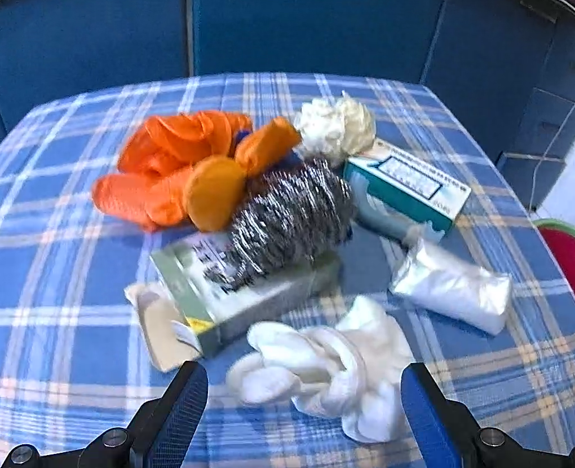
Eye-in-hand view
the spot at pixel x=492, y=442 depth from viewpoint = 61 mm
the spot at pixel x=483, y=454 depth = 59 mm
viewer distance to the spot at pixel x=380, y=97 = 379 mm
the spot at pixel x=345, y=90 distance from viewpoint = 384 mm
the spot at pixel x=534, y=418 vs the spot at pixel x=101, y=51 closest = The spot at pixel x=534, y=418
the spot at pixel x=287, y=96 camera range = 361 mm
